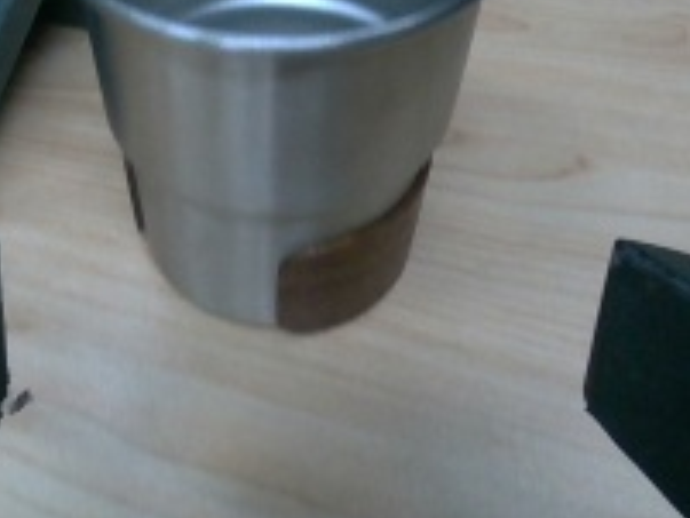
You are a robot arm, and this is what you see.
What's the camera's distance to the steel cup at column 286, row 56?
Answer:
Around 107 millimeters.
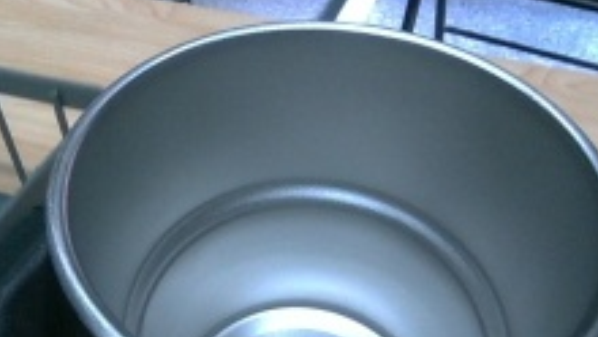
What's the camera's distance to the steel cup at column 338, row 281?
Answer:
Around 143 millimeters.
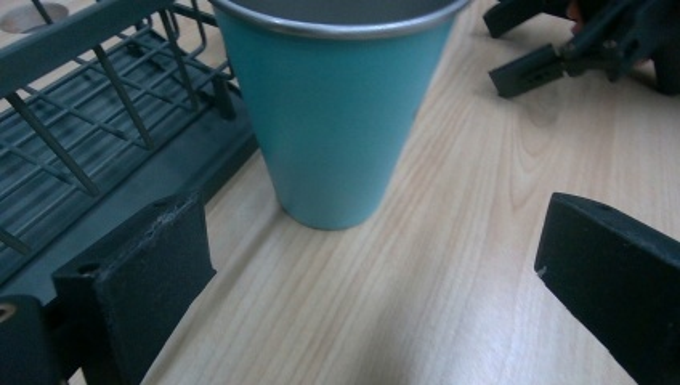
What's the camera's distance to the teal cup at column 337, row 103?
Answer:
Around 99 millimeters.
